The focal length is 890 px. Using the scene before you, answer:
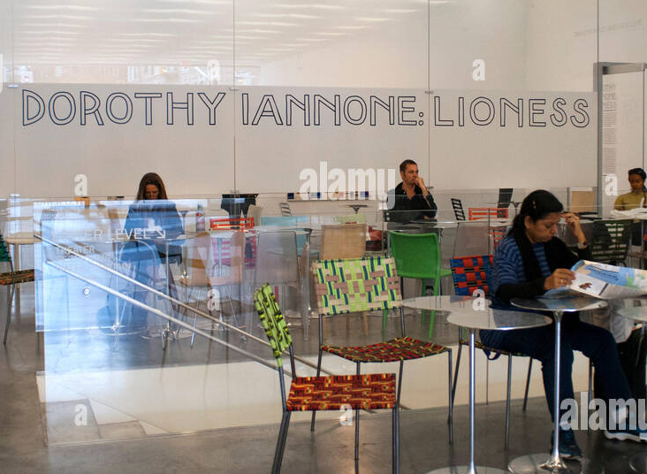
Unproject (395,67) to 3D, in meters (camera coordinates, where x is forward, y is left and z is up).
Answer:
(11.04, -0.90, 2.11)

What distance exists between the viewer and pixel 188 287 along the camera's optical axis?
17.4 ft

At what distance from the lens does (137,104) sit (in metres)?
10.1

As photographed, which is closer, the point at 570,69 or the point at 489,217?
the point at 489,217

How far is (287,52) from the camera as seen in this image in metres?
10.6

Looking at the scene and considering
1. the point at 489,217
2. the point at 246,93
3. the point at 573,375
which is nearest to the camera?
the point at 573,375

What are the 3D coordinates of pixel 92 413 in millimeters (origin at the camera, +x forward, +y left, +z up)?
(4603, 1185, -904)

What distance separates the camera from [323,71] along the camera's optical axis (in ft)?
35.2

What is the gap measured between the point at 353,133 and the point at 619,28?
12.8 feet

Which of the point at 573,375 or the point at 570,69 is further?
the point at 570,69

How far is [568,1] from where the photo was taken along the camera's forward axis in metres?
11.6

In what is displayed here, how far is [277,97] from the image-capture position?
34.6 feet

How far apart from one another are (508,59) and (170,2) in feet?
14.3

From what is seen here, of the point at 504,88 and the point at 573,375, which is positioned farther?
the point at 504,88

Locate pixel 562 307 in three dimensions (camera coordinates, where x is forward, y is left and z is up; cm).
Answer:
(371, -101, -30)

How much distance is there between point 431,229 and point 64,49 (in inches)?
206

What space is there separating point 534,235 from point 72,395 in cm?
246

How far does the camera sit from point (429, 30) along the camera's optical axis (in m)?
11.2

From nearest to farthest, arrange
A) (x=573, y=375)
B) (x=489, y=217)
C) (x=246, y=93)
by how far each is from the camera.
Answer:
(x=573, y=375), (x=489, y=217), (x=246, y=93)

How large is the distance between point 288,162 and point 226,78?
4.01 ft

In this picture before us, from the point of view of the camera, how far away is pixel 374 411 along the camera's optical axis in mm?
5033

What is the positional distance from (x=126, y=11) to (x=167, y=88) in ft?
3.30

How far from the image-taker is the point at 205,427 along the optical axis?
4710 millimetres
